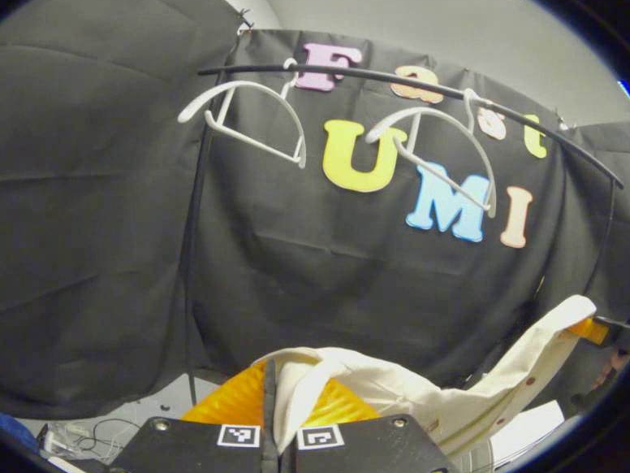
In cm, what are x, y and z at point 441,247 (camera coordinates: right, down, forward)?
(54.1, 5.4, 101.2)

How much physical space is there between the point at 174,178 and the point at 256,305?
71.3cm

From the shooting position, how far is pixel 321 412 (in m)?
0.09

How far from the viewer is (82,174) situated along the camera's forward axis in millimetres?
514

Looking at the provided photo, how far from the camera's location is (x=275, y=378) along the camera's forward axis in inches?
4.67

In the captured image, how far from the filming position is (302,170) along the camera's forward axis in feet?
3.34

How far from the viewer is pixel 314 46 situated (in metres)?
1.01

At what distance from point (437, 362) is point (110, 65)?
1987 millimetres

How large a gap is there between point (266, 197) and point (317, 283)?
0.45m

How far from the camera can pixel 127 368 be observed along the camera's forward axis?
2.589 feet

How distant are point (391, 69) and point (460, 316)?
137.4 cm

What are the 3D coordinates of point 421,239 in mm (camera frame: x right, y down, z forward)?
(447, 15, 1017)

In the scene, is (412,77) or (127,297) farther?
(412,77)

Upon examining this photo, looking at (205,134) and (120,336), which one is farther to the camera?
(120,336)

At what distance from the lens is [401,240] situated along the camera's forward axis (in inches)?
40.44

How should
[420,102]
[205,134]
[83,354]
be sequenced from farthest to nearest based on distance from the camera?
1. [420,102]
2. [83,354]
3. [205,134]

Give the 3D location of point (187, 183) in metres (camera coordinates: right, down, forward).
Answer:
(-0.535, -0.258, 0.978)

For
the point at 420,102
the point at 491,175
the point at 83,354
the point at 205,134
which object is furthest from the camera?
the point at 420,102

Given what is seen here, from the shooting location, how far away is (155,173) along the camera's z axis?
80.9cm

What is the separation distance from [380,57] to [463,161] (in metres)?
0.71

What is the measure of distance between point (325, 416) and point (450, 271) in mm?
1115

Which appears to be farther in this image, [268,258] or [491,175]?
[268,258]

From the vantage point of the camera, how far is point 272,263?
1.06 meters
